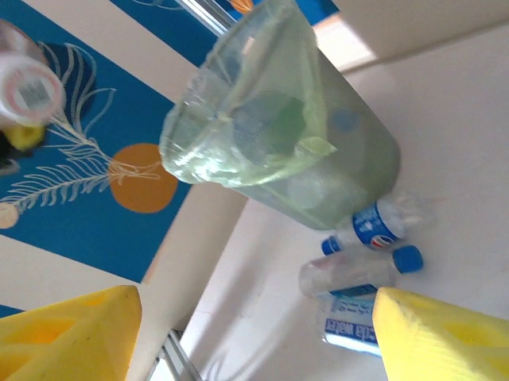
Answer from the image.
Determine if the end effector, advanced 5 inches along its pointing direction, would still be short of the bin near column 278, row 151. (Y/N)
Y
For the bin near column 278, row 151, what's the left/right correction for the gripper, in inches?
1.0 inches to the right to line up with the bin near column 278, row 151.
